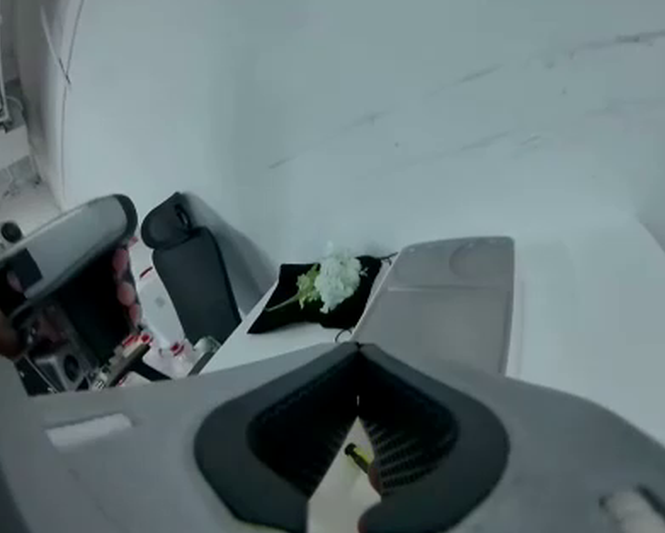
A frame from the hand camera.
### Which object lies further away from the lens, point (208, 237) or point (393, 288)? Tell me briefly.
point (208, 237)

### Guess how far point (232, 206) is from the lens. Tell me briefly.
Depth: 78.1 centimeters.

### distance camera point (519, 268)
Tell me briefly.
The depth is 38.8 centimeters.

